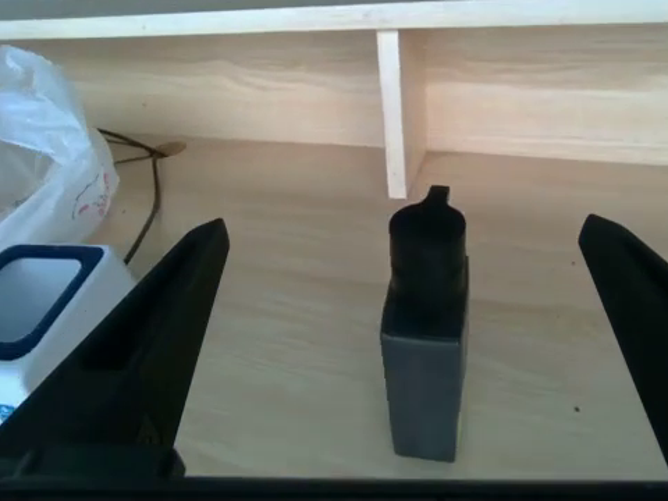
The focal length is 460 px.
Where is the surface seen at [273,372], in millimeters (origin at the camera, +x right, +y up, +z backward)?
(-40, -83, -313)

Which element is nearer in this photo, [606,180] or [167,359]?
[167,359]

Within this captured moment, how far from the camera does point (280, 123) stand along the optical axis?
577 mm

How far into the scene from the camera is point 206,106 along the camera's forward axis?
607 mm

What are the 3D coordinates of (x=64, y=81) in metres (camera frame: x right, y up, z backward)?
(-0.262, 0.166, -0.467)

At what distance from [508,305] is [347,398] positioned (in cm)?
13.1

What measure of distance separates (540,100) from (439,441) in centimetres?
32.8

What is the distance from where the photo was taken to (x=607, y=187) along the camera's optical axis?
0.390 m

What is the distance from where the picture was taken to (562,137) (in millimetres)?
421

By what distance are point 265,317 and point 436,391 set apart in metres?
0.181

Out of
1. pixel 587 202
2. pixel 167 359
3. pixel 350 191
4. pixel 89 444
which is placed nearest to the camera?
pixel 89 444

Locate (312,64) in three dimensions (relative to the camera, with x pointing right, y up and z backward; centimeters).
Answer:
(-2.3, 20.5, -50.6)

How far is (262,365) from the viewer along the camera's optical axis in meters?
0.319

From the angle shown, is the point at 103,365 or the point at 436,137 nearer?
the point at 103,365

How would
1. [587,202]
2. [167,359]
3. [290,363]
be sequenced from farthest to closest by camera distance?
1. [587,202]
2. [290,363]
3. [167,359]

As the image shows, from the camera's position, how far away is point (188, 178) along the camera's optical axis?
554mm

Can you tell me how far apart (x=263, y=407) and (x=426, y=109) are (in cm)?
33.3

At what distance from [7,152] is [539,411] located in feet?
2.233

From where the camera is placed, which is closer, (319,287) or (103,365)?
(103,365)

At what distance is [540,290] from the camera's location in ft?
1.052

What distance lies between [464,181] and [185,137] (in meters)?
0.402

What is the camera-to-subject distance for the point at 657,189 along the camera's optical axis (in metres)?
0.375

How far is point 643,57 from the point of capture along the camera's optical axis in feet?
1.142
